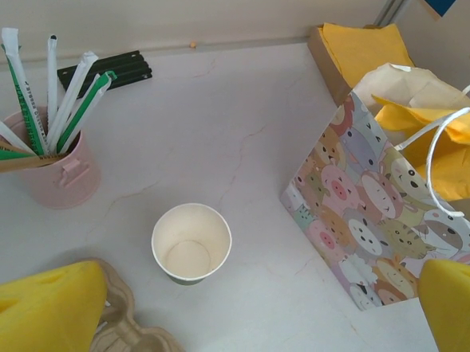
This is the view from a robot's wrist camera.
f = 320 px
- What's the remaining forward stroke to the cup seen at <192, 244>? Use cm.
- ~28.4cm
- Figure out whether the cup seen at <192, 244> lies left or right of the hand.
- left
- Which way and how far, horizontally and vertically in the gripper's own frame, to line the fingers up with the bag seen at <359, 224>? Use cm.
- right: 11.8cm, then down: 15.4cm
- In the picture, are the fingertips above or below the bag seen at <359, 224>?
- below
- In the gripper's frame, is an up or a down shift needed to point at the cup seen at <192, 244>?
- down
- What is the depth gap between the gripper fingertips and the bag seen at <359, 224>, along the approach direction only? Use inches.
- ~9.1in
